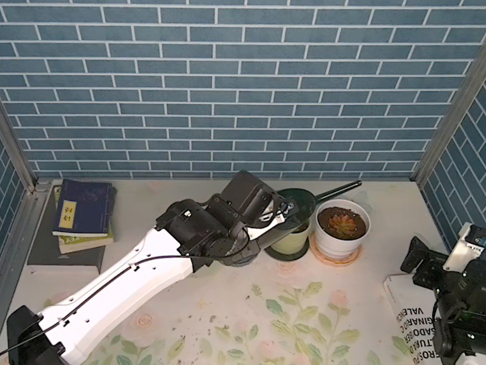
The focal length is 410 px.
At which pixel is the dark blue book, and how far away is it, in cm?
(76, 195), 108.7 cm
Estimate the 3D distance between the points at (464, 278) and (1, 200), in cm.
109.2
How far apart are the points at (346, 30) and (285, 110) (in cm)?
23.7
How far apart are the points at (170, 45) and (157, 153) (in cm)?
33.1
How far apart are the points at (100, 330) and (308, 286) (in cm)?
66.4
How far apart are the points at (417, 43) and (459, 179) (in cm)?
38.0
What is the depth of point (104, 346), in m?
0.909
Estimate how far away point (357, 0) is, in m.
0.870
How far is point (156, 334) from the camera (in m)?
0.926
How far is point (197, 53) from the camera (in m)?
0.957
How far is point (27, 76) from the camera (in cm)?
100.9
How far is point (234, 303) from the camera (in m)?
0.978
